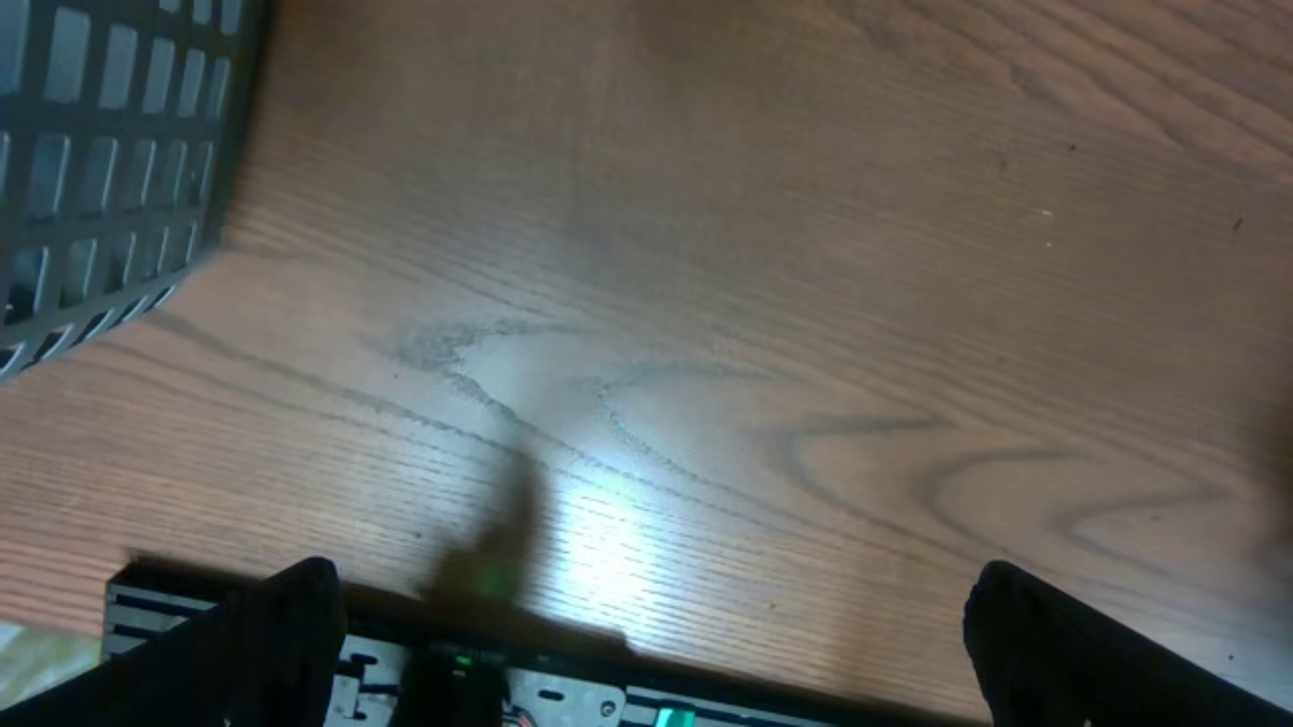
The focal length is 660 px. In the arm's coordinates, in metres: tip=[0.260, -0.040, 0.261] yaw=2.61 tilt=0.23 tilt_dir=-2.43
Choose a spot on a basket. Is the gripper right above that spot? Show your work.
Basket: at (112, 182)
Spot straight below the gripper: (611, 309)
Error right in the image: about -0.176 m
Error up in the image: about 0.063 m
Image right, in the arm's axes = (cos(yaw), sin(yaw)) = (cos(2.61), sin(2.61)) = (-0.862, 0.507)
Image up, in the arm's axes = (-sin(yaw), cos(yaw)) = (-0.507, -0.862)
Move = error right * image right + error up * image up = -0.176 * (-0.862, 0.507) + 0.063 * (-0.507, -0.862) = (0.120, -0.144) m
New position = tip + move = (0.260, -0.040) + (0.120, -0.144) = (0.380, -0.184) m
Length of the move = sqrt(0.120^2 + (-0.144)^2) = 0.187 m
Lined up (within 0.02 m)? 0.187 >= 0.02, so no
